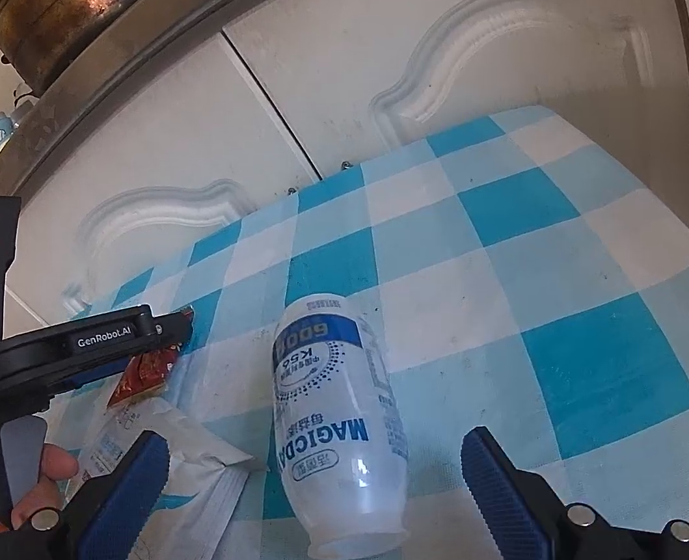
The Euclidean distance from the surface at 494,8 to the surface at 420,279 measures 9 in.
Measured from the camera, the surface at 494,8 is 10 in away.
The estimated distance from the surface at 165,179 to the surface at 378,501 is 13 in.
Looking through the camera, the surface at 373,548 is about 4 in away.
Depth-wise, of the surface at 420,279 and the surface at 165,179, the nearer is the surface at 420,279.
From where the picture was taken, the surface at 378,501 is about 4 in away.
The depth of the surface at 406,353 is 7 in.
